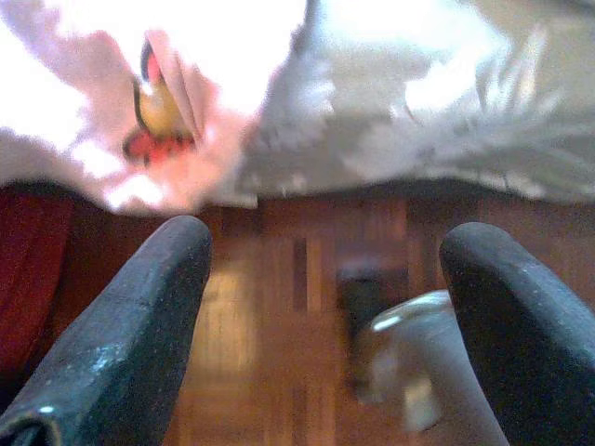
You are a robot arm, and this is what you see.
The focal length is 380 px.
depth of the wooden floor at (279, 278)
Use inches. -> The wooden floor at (279, 278) sits about 26.3in away.
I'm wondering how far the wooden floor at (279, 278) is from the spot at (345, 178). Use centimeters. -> roughly 35.6cm
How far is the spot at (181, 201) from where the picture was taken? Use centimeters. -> Depth: 24.5cm.
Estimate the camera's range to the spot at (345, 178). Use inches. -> Approximately 13.8in.
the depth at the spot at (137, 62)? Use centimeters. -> Roughly 20.2cm.
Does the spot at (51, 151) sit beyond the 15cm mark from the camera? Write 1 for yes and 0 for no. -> 1
